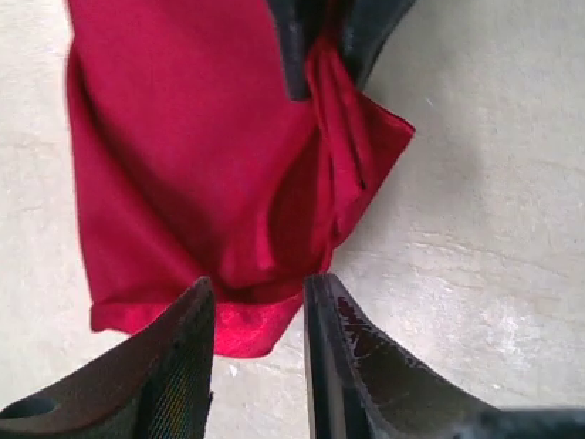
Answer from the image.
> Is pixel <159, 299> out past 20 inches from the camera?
No.
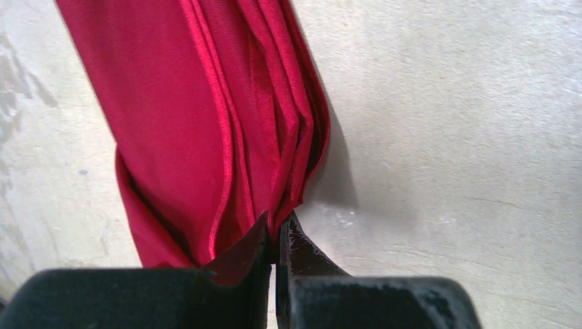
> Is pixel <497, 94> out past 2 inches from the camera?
Yes.
